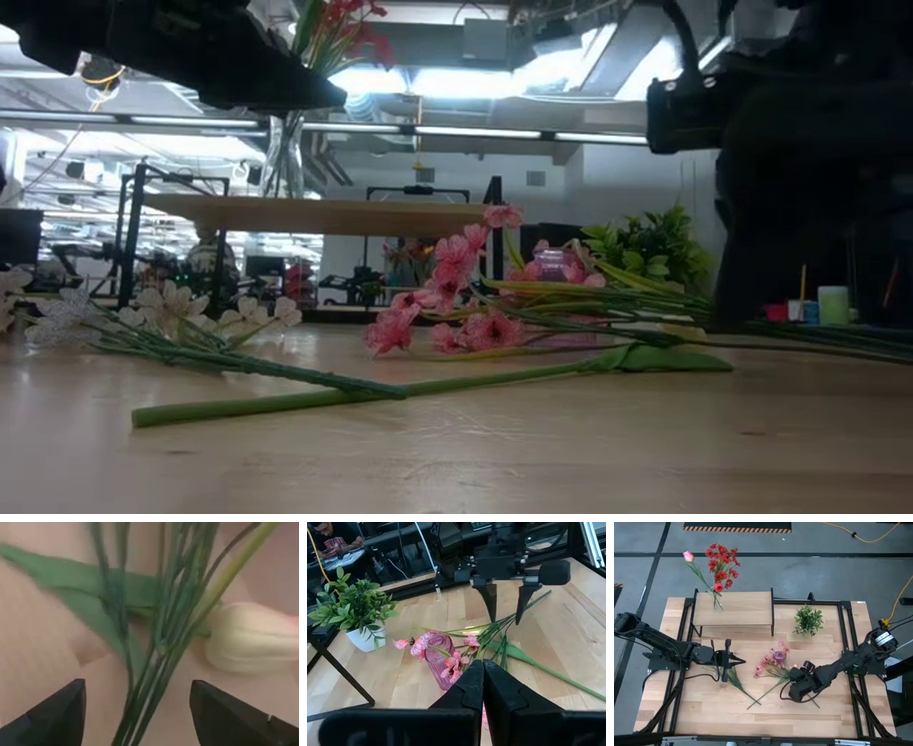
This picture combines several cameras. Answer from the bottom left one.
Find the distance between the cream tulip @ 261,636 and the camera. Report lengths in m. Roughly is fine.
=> approximately 0.12 meters
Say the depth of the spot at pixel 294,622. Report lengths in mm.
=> approximately 128 millimeters
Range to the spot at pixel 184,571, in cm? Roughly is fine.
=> approximately 13 centimeters
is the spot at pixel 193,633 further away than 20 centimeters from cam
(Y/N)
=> N
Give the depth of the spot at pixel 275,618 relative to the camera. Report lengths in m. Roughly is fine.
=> approximately 0.13 meters
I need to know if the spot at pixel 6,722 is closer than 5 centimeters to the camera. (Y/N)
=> N
